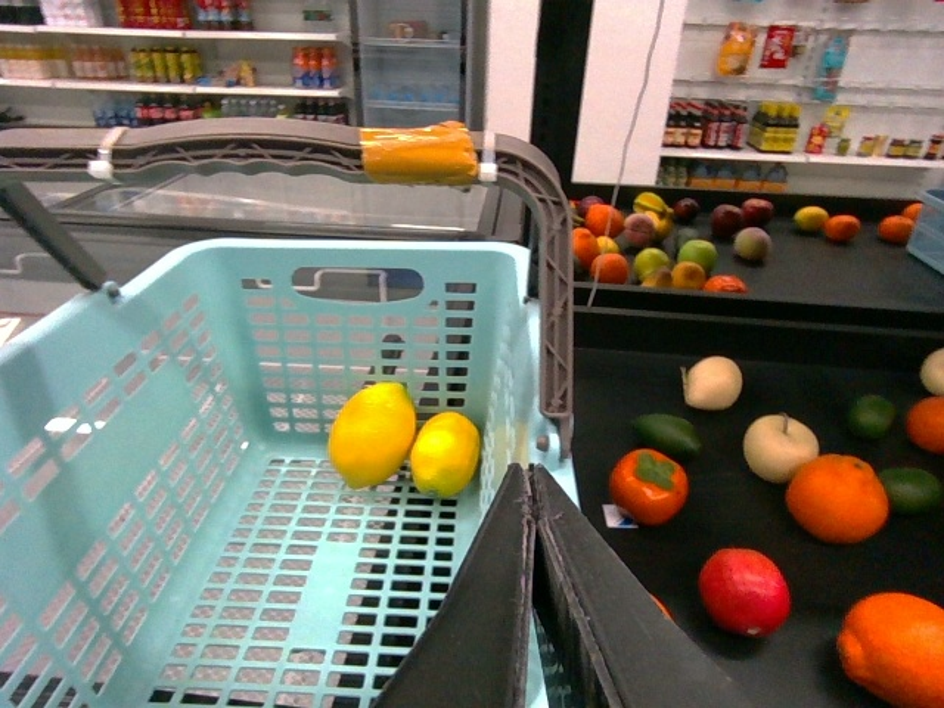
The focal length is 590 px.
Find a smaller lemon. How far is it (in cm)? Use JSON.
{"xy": [446, 453], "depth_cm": 45.8}
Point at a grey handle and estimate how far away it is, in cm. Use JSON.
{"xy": [555, 295], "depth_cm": 24.4}
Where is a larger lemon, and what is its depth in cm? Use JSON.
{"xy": [372, 434], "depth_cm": 46.0}
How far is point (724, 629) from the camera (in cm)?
55.2
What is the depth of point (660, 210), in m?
1.562
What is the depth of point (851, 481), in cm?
64.7
